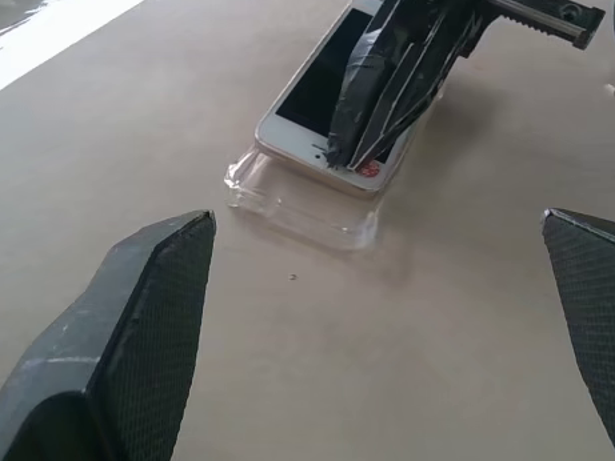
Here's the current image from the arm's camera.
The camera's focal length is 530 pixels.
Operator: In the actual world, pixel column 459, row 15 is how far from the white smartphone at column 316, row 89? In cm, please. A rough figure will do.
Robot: about 6 centimeters
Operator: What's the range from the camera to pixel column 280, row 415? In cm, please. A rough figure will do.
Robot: about 15 centimeters
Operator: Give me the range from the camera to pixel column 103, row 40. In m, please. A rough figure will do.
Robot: about 0.26 meters
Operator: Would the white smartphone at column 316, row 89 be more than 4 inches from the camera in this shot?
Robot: yes
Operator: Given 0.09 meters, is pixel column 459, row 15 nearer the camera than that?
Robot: no
